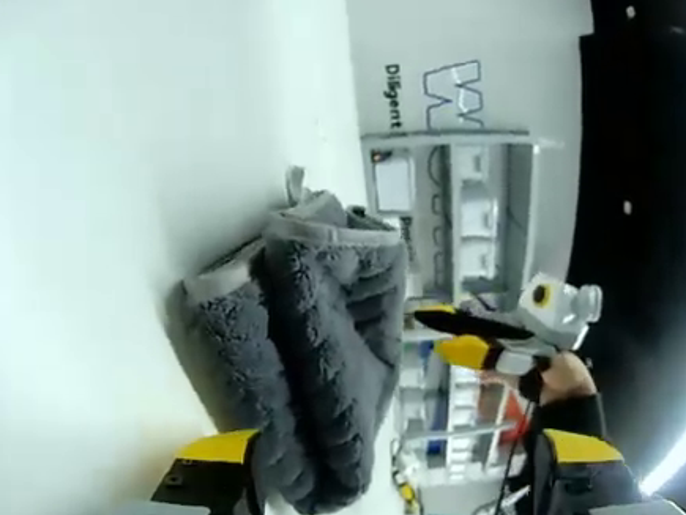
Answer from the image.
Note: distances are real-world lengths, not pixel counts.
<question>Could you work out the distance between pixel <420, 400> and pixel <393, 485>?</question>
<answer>8.5 feet</answer>
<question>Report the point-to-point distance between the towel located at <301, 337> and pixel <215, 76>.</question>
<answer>0.5 feet</answer>
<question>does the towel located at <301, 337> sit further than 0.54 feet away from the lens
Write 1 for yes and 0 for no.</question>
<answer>0</answer>
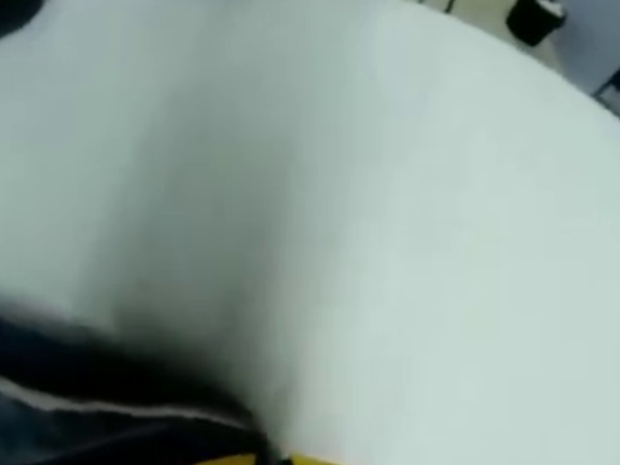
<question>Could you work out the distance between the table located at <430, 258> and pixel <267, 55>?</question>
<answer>0.5 feet</answer>
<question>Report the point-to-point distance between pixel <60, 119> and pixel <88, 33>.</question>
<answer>0.3 feet</answer>
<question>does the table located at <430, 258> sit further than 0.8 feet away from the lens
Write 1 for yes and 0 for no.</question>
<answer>0</answer>
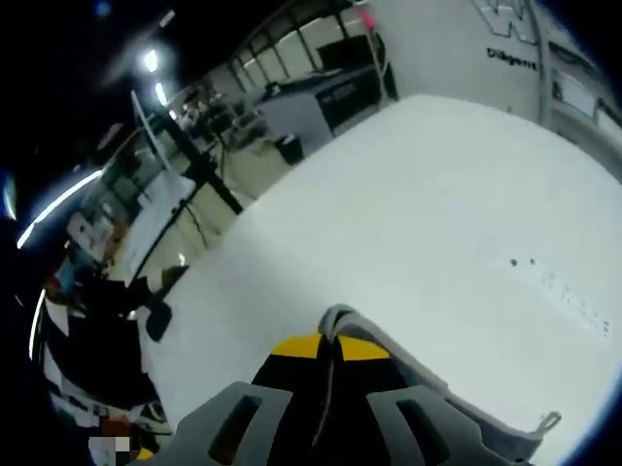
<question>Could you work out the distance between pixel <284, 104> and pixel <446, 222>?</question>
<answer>7.0 feet</answer>
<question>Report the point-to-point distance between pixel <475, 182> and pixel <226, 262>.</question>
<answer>1.5 feet</answer>
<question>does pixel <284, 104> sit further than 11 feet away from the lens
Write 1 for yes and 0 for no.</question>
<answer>0</answer>
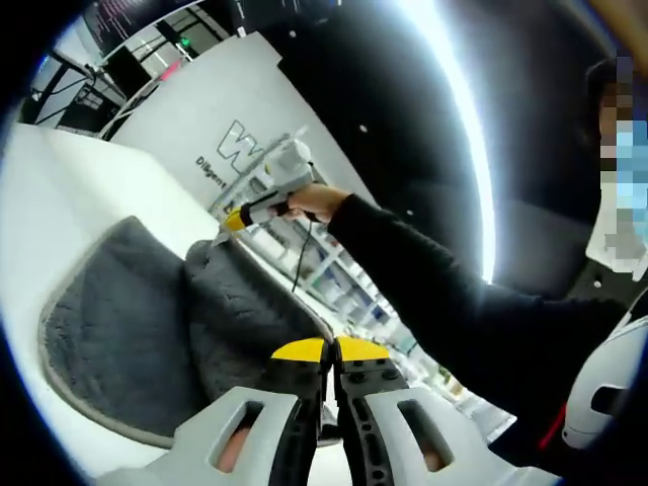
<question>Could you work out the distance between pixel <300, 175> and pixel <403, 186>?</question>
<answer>10.5 feet</answer>
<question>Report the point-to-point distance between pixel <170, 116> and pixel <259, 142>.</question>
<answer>4.2 feet</answer>
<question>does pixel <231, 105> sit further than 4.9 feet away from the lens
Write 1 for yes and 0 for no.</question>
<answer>1</answer>
